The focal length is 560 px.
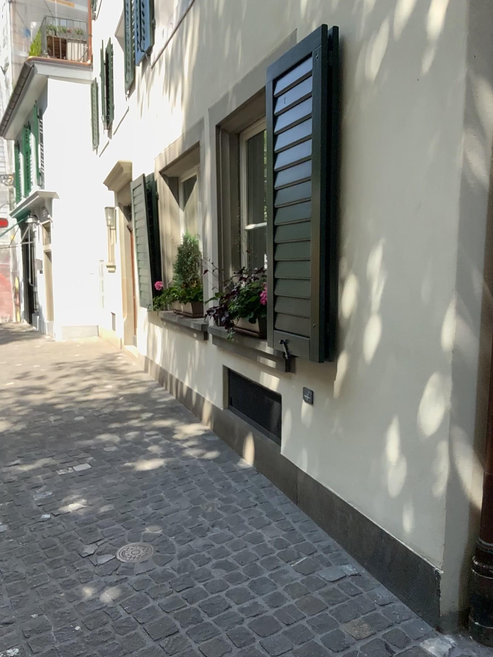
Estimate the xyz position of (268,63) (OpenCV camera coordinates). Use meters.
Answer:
(0.13, -1.54, 3.23)

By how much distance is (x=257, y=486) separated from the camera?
11.3 feet

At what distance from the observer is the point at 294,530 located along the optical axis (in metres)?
2.86

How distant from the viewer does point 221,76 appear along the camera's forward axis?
13.1 ft

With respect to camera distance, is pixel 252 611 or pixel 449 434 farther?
pixel 252 611

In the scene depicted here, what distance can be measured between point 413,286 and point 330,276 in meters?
0.60

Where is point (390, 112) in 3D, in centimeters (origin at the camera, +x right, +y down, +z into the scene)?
(57, -86, 221)

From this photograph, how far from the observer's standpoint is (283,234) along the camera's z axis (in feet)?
9.48

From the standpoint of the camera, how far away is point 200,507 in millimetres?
3189

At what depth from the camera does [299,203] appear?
2.80m

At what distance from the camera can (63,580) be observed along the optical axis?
99.4 inches

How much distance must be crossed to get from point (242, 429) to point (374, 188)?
90.6 inches

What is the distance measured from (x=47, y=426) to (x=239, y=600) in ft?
10.4

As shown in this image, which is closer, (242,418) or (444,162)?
(444,162)

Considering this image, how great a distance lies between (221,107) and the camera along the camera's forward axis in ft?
13.2

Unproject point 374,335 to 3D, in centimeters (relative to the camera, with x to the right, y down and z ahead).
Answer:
(55, 3, 239)

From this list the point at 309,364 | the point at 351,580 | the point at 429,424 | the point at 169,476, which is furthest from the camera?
the point at 169,476

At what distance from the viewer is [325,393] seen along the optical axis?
2811mm

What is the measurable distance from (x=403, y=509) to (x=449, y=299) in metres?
0.89

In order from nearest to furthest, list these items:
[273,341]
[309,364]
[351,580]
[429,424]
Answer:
[429,424] < [351,580] < [309,364] < [273,341]

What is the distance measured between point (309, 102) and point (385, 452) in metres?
1.67

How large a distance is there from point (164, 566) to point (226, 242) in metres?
2.54

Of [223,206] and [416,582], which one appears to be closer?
[416,582]
